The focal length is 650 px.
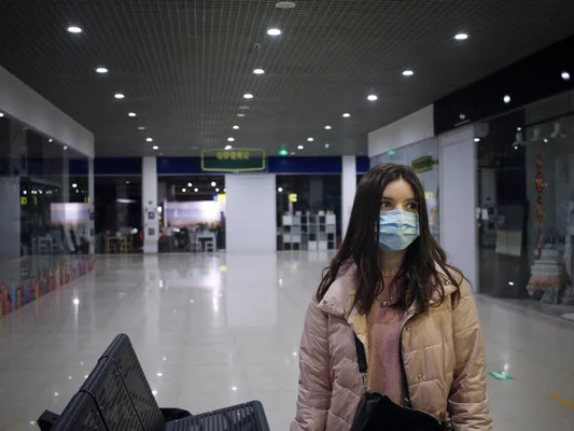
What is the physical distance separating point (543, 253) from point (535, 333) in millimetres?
2679

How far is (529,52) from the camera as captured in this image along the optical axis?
881cm

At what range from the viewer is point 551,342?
689 cm

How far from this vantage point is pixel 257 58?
9.05 m

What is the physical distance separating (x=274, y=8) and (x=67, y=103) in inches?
274

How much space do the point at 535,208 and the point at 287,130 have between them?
27.0 feet

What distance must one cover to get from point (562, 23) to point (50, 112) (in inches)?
361

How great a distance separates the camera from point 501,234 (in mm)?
10646

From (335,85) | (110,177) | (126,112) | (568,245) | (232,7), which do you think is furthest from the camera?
(110,177)

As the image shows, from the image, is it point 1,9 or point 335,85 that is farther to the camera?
point 335,85

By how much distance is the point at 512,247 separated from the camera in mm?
10418

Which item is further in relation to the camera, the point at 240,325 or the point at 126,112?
the point at 126,112

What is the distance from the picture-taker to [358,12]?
23.0ft

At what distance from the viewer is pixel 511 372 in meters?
5.49

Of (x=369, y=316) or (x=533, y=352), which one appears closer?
(x=369, y=316)

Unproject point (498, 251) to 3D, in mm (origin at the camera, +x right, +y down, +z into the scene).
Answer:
(3536, 604, 10826)

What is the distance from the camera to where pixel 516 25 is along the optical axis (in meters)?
7.54

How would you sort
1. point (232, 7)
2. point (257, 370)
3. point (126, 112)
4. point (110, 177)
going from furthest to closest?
point (110, 177) → point (126, 112) → point (232, 7) → point (257, 370)

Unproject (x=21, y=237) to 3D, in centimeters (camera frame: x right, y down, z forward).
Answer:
(-420, 35, 1032)

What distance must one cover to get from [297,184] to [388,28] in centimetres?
1752

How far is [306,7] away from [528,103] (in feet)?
13.1

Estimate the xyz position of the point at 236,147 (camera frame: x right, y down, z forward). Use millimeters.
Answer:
(-1586, -2144, 20384)

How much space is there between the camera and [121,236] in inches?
990
